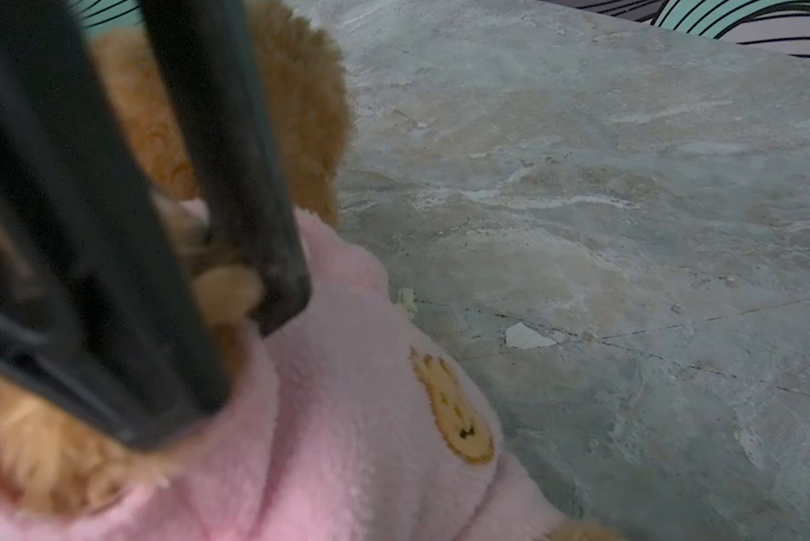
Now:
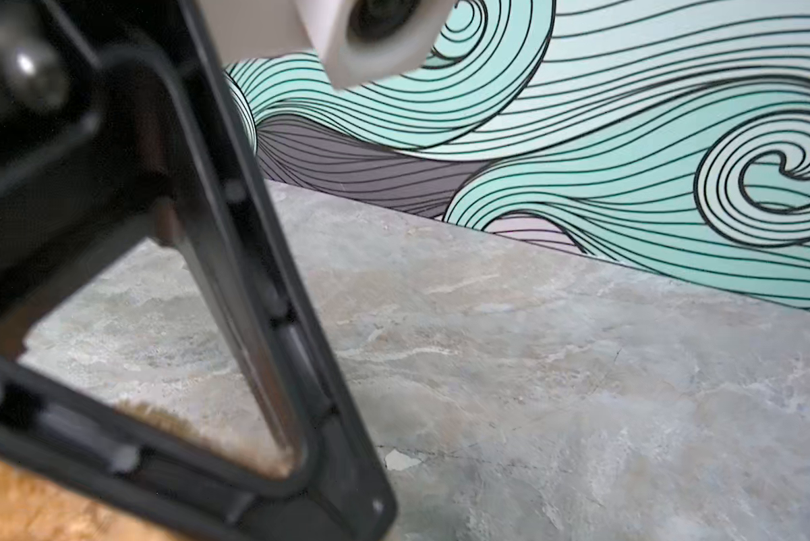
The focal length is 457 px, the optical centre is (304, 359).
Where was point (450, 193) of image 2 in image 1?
out of view
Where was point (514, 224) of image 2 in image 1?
[777, 29]
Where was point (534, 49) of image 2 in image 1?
out of view
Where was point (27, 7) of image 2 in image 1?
moved
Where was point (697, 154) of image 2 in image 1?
out of view
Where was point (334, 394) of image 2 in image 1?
moved
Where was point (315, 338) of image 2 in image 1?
moved
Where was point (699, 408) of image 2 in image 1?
out of view
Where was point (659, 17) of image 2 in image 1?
out of view
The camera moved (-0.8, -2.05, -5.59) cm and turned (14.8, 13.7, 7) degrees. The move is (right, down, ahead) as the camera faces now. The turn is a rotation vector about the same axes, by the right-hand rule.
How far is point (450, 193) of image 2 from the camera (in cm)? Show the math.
Same point in image 1: out of view, so can't triangulate
Depth ≈ 55.1 cm
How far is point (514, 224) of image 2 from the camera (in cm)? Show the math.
Same point in image 1: (777, 29)
Lens distortion: small, but non-square pixels can throw off triangulation
Depth ≈ 51.7 cm
